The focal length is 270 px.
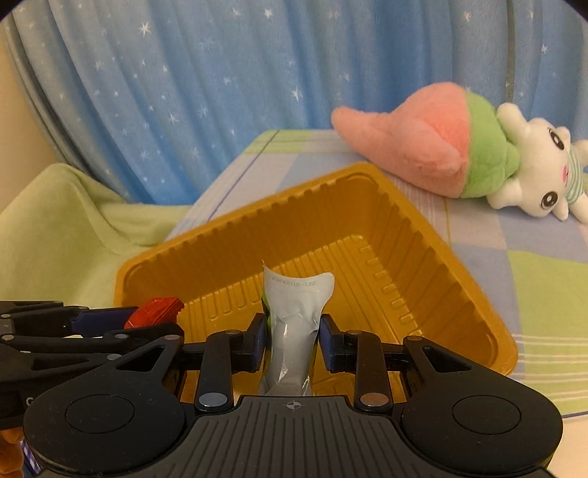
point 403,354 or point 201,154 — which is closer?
point 403,354

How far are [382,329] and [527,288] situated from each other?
0.531 feet

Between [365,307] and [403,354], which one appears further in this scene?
[365,307]

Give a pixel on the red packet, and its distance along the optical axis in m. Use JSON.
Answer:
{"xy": [156, 311], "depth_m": 0.151}

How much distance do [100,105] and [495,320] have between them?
102.8 cm

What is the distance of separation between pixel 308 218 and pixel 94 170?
3.451 feet

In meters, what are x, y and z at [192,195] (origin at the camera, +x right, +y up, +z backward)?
(-0.361, 0.207, -0.913)

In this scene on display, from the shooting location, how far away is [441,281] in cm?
17.2

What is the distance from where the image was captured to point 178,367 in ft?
0.254

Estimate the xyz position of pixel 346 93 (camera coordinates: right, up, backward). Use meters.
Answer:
(0.101, 0.307, -0.456)

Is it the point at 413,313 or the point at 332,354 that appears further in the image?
the point at 413,313

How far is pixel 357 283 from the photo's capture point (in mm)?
245

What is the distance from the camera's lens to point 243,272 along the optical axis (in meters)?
0.270

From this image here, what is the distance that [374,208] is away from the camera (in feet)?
0.783

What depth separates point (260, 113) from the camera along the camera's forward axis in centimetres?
55.5

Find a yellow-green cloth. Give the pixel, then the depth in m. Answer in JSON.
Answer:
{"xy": [66, 221], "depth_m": 0.765}

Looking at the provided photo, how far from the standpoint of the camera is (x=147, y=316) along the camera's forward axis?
0.148 m

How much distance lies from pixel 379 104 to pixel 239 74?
0.297 meters

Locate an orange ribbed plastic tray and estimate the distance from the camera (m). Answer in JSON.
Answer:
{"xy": [423, 228], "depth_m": 0.186}

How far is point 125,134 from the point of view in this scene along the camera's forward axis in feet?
2.361
